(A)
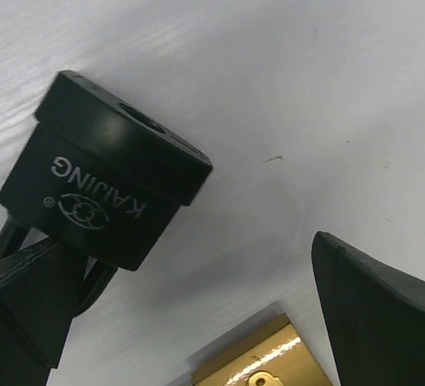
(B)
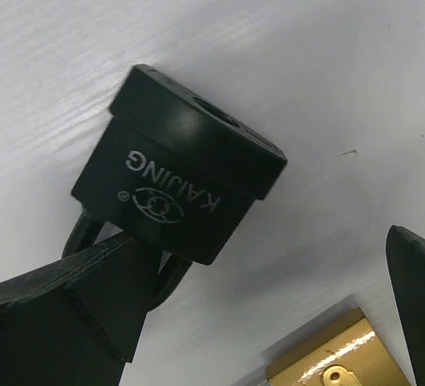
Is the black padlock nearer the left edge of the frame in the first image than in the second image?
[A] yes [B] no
A
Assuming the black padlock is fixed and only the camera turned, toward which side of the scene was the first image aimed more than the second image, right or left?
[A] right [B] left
A
